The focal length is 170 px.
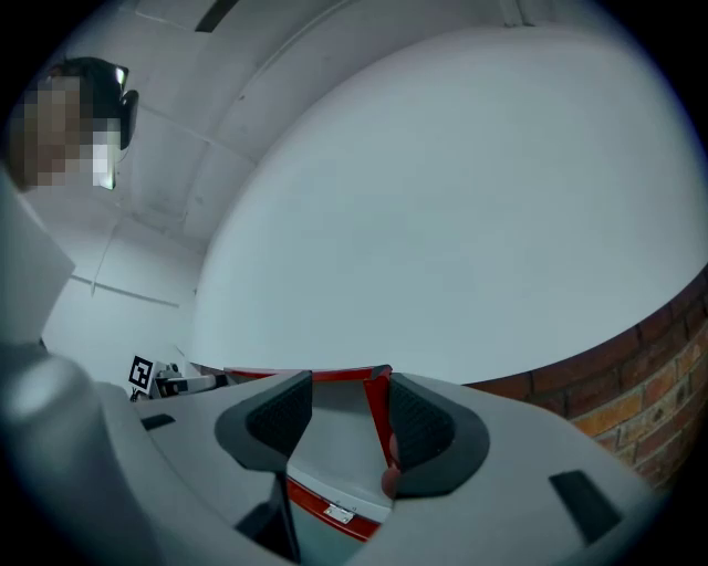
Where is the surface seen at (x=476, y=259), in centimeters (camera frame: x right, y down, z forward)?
(13.0, -2.7, 15.3)

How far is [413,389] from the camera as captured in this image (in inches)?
3.08

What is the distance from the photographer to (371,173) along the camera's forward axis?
0.936 feet

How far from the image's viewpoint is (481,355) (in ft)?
0.420

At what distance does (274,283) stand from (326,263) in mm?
177

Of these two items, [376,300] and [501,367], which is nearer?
[501,367]

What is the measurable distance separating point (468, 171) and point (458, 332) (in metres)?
0.209

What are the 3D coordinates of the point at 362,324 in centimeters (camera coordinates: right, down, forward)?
(1.1, 5.2, 21.5)

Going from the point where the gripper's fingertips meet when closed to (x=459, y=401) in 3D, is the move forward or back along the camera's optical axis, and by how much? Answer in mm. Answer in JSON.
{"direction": "back", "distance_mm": 48}

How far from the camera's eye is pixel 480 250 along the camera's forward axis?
15.2cm

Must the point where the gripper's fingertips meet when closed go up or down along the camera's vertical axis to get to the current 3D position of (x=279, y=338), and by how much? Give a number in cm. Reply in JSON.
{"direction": "down", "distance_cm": 5.8}

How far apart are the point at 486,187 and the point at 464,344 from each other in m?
0.189

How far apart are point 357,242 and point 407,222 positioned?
0.082m

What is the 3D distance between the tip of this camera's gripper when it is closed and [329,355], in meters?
0.139

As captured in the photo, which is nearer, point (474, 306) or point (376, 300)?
point (474, 306)

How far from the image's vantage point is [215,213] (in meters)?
1.645

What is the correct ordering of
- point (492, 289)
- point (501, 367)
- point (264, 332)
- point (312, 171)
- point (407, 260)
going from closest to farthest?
point (501, 367) → point (492, 289) → point (407, 260) → point (264, 332) → point (312, 171)

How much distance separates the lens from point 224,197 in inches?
58.41

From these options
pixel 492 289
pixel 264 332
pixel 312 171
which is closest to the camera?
pixel 492 289

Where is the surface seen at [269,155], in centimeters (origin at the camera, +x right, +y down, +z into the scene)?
(-66.2, -102.1, 103.7)

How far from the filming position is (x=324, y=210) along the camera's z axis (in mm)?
339

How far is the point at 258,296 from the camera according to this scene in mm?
430

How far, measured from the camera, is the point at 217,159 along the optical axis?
43.11 inches

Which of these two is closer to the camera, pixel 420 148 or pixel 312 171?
pixel 420 148

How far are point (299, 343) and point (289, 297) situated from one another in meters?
0.100

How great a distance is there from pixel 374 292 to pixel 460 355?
4.88 inches

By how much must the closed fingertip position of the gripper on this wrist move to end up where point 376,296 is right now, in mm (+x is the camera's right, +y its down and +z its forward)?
(37, -38, 107)
